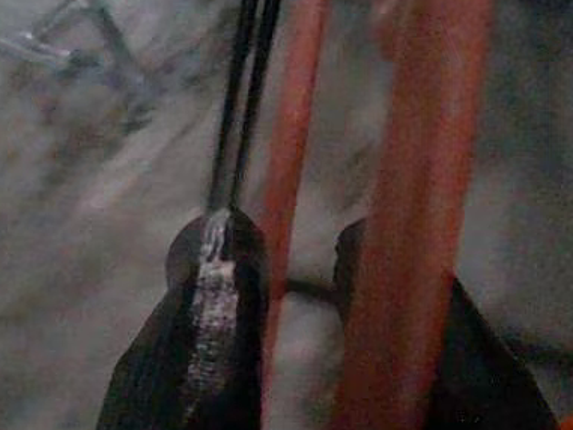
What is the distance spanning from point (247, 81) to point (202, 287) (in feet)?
1.870

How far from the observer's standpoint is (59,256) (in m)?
0.812

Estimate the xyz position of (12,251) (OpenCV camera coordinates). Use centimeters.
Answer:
(-37.1, 5.0, 80.6)

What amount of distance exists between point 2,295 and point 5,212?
12.6cm

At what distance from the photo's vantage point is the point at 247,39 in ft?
1.955

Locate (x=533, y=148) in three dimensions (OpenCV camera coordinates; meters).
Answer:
(0.391, -0.106, 1.001)

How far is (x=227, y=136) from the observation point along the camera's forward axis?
0.663 meters

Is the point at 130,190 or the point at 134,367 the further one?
the point at 130,190

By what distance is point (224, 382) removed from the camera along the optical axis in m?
0.061

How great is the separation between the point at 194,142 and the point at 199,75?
138 millimetres

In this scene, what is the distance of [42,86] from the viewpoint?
952 mm

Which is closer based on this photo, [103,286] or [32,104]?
[103,286]

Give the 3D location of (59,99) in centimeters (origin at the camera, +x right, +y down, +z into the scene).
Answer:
(-35.7, -18.0, 94.3)

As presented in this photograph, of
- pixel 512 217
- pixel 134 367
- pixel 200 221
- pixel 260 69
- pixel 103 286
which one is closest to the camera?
pixel 134 367

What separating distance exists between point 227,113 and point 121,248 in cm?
29.3

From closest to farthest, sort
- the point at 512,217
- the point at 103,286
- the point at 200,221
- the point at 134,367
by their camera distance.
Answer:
the point at 134,367
the point at 200,221
the point at 103,286
the point at 512,217

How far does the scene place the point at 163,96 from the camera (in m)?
0.976

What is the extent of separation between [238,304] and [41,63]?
3.346 feet

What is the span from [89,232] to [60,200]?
0.223 feet

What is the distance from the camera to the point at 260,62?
60.9 cm

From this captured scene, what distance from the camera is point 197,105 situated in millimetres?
975

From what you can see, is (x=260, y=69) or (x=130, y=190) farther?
(x=130, y=190)

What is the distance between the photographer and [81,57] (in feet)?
3.168
